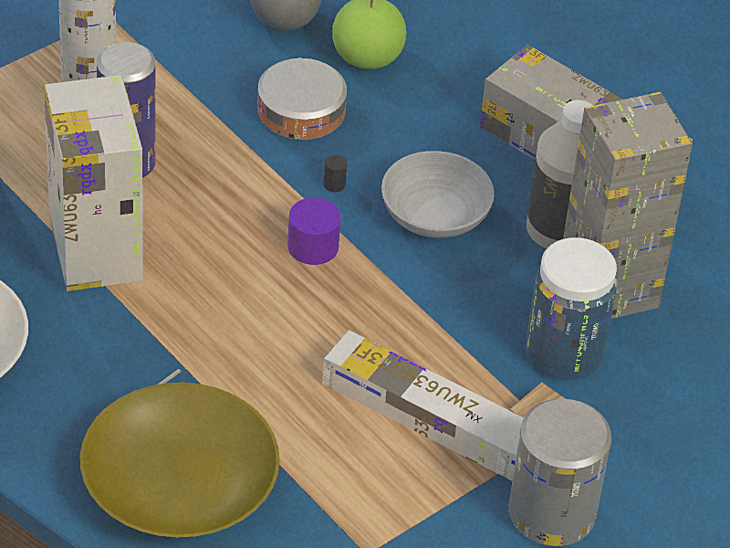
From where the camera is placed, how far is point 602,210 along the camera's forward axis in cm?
227.3

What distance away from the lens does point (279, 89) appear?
8.234 feet

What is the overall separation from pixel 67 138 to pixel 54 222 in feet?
0.485

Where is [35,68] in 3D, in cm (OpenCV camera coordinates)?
(-32.0, -19.9, 256.0)

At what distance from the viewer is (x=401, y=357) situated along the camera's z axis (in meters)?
2.284

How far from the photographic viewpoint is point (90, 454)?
2207 millimetres

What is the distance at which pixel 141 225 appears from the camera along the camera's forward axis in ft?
7.624

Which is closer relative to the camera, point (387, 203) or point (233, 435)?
point (233, 435)

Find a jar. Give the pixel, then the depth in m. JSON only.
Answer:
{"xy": [571, 309], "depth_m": 2.252}

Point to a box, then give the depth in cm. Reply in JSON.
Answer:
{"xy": [424, 402], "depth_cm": 225.1}

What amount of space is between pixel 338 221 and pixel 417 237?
8.8cm

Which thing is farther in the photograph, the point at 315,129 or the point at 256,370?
the point at 315,129

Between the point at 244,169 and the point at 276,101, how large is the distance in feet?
0.239

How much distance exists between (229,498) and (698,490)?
0.400 meters

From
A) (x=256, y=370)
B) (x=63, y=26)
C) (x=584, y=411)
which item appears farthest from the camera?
(x=63, y=26)

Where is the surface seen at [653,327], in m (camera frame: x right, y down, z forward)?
(0.260, 0.048, 2.375)

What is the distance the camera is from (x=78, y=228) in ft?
7.571

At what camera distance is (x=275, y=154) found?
249.9cm

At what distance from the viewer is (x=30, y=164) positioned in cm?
247.0
